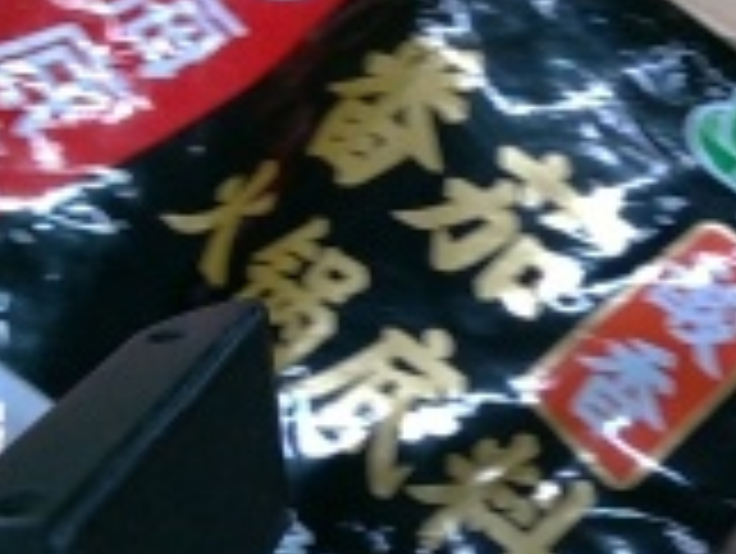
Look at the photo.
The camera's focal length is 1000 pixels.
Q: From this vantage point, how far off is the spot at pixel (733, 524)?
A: About 0.108m.
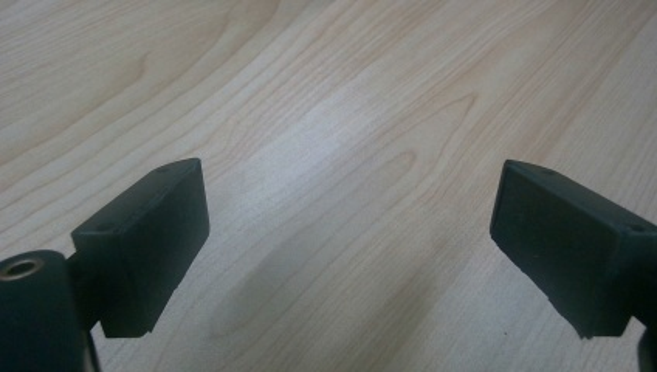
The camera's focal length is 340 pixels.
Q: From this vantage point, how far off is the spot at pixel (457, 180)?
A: About 0.140m.
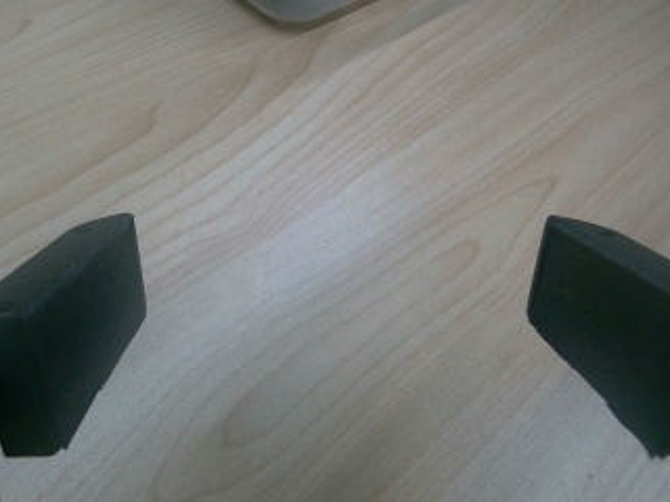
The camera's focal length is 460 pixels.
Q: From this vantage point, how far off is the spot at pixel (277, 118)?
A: About 0.190m.
